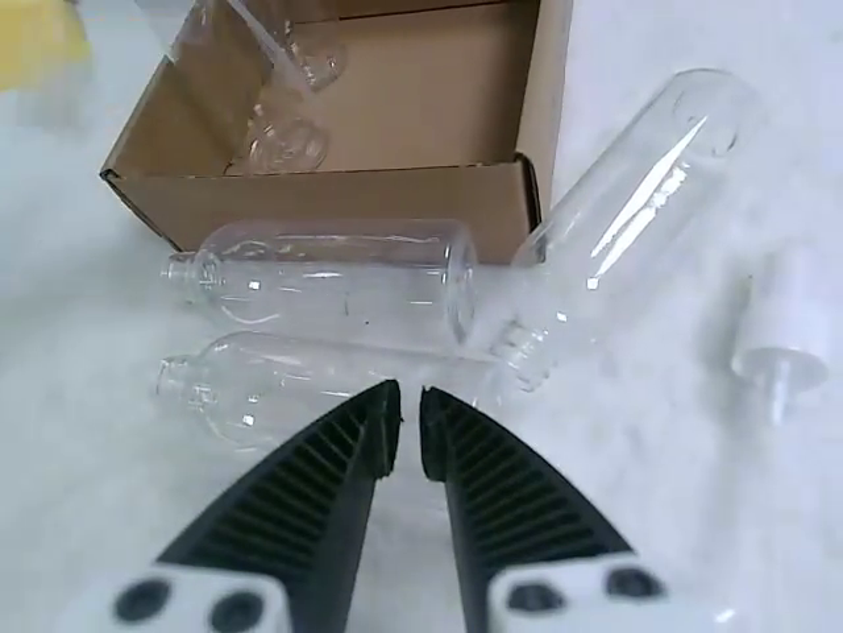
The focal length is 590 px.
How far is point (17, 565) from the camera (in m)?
0.206
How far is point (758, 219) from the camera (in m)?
0.217
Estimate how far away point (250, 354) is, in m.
0.214
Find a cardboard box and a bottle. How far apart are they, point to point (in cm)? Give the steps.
Cardboard box: at (443, 111), depth ≈ 28.4 cm
Bottle: at (390, 277), depth ≈ 22.3 cm
Offset across the image ≈ 8.6 cm
Depth offset = 28.4 - 22.3 = 6.1 cm
Distance = √(offset across the image² + depth offset²) = √(8.6² + 6.1²) = 10.5 cm
